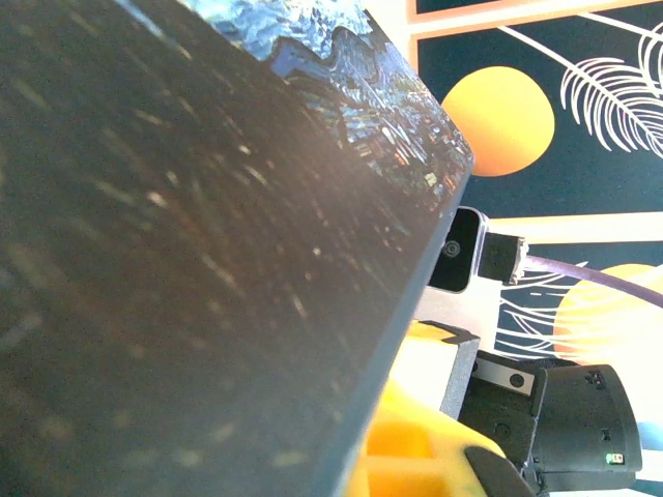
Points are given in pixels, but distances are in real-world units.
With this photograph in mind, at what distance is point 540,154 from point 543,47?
0.168 m

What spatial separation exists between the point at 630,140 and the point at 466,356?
2.091ft

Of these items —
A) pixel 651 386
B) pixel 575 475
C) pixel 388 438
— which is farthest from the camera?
pixel 651 386

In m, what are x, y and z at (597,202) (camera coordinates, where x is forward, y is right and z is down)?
(0.615, 0.406, -0.073)

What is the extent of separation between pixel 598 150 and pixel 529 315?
270 mm

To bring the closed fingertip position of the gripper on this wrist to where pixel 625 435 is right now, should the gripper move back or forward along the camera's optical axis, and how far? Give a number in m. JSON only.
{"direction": "forward", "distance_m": 0.115}

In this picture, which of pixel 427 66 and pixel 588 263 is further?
pixel 427 66

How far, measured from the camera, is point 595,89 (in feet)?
2.016

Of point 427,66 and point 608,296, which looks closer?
point 608,296

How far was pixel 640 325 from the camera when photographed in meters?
0.599

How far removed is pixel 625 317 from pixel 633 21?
1.438 ft

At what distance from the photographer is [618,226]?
607mm

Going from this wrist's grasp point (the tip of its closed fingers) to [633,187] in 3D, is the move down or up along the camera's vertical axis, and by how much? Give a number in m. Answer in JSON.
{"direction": "up", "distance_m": 0.128}

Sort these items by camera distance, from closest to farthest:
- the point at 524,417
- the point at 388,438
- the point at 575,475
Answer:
the point at 388,438, the point at 524,417, the point at 575,475

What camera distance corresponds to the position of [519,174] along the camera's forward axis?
644mm

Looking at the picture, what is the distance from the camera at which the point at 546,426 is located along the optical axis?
0.724ft

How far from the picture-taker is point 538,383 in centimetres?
17.7

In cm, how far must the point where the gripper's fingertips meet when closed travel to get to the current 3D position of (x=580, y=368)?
20.8

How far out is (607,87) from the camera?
610mm

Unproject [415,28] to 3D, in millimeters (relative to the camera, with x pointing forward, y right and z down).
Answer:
(683, 145, -374)

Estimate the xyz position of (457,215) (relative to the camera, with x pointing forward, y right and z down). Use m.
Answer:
(0.201, 0.063, -0.017)

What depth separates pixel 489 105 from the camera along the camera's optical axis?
2.150 ft

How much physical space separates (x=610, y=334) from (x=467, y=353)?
23.56 inches

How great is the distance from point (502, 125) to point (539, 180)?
0.104 metres

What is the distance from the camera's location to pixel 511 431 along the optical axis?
168 millimetres

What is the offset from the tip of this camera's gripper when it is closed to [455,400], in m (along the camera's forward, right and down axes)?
(0.050, 0.043, 0.019)
